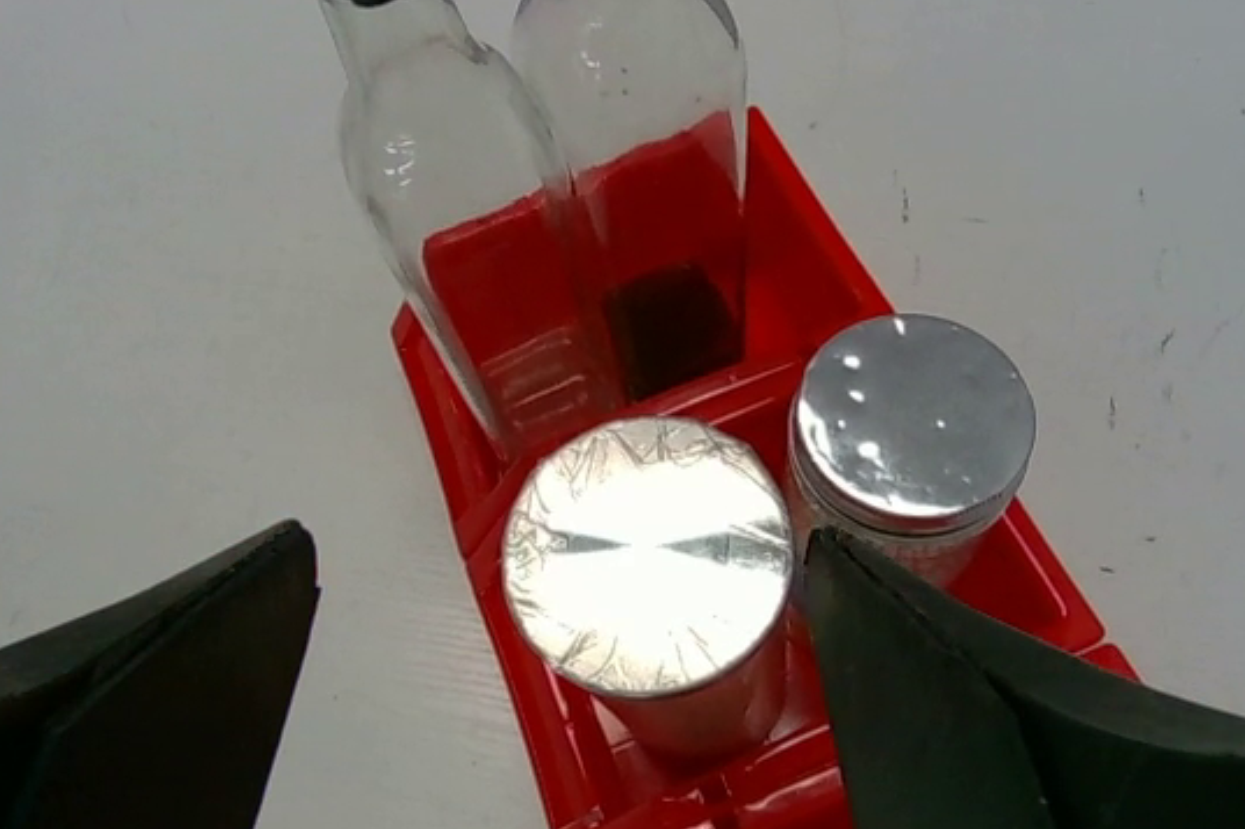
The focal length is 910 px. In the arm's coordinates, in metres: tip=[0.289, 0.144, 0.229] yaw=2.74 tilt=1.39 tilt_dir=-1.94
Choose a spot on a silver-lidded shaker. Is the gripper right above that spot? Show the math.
Silver-lidded shaker: at (646, 535)
Going straight down, the gripper lands at: (615, 651)
Gap right in the picture ≈ 0.008 m
Gap up in the picture ≈ 0.027 m
Picture right, in the arm's axes = (cos(yaw), sin(yaw)) = (cos(2.74), sin(2.74)) = (-0.920, 0.391)
Picture up, in the arm's axes = (-sin(yaw), cos(yaw)) = (-0.391, -0.920)
Move = gap right · picture right + gap up · picture up = 0.008 · (-0.920, 0.391) + 0.027 · (-0.391, -0.920) = (-0.018, -0.022) m
Goal = tip + move = (0.289, 0.144) + (-0.018, -0.022) = (0.271, 0.122) m
Length of the move = √((-0.018)² + (-0.022)²) = 0.028 m
Lined up (within 0.02 m)? 0.028 ≥ 0.02, so no
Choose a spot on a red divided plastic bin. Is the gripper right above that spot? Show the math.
Red divided plastic bin: at (732, 827)
Going straight down, the gripper lands at: (615, 651)
Gap right in the picture ≈ 0.022 m
Gap up in the picture ≈ -0.028 m
Picture right, in the arm's axes = (cos(yaw), sin(yaw)) = (cos(2.74), sin(2.74)) = (-0.920, 0.391)
Picture up, in the arm's axes = (-sin(yaw), cos(yaw)) = (-0.391, -0.920)
Move = gap right · picture right + gap up · picture up = 0.022 · (-0.920, 0.391) + (-0.028) · (-0.391, -0.920) = (-0.009, 0.034) m
Goal = tip + move = (0.289, 0.144) + (-0.009, 0.034) = (0.280, 0.178) m
Length of the move = √((-0.009)² + 0.034²) = 0.035 m
Lined up (within 0.02 m)? 0.035 ≥ 0.02, so no
